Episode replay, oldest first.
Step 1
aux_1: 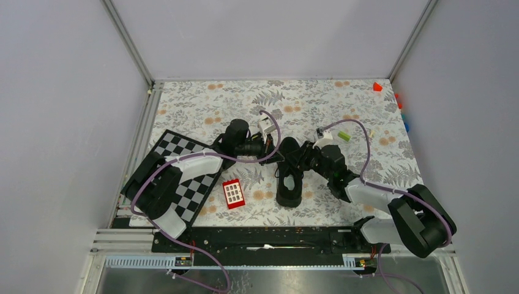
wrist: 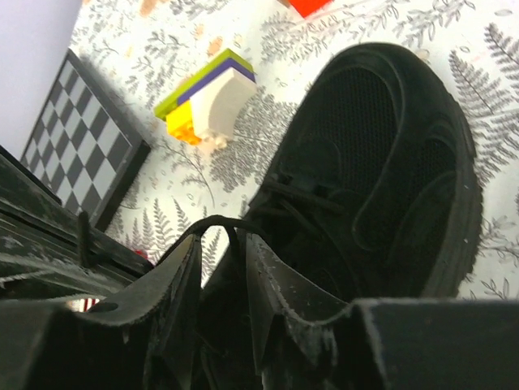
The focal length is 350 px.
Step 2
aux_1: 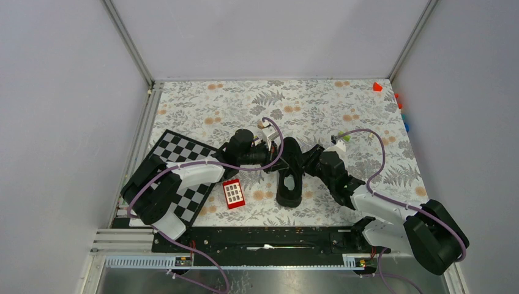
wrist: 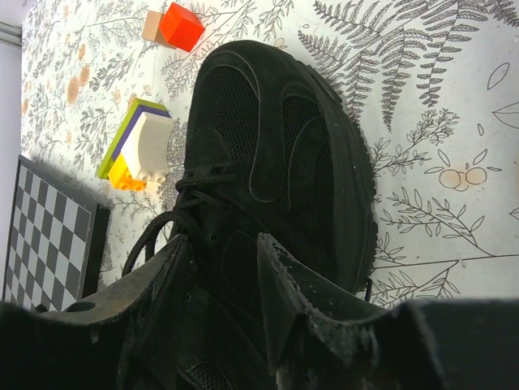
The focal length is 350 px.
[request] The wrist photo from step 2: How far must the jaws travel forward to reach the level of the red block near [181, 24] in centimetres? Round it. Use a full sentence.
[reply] Depth-wise, along the approach, the red block near [181, 24] lies in front of the fingers by 22 cm.
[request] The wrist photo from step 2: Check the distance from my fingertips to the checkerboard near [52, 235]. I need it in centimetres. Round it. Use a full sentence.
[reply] Distance from the claw tips to the checkerboard near [52, 235] is estimated at 40 cm.
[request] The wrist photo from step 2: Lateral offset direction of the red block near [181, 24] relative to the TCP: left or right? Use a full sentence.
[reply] To line up with the red block near [181, 24], the gripper must shift left.
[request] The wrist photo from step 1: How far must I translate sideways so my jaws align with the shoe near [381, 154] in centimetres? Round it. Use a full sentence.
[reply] The lateral offset of the shoe near [381, 154] from the gripper fingertips is 7 cm right.
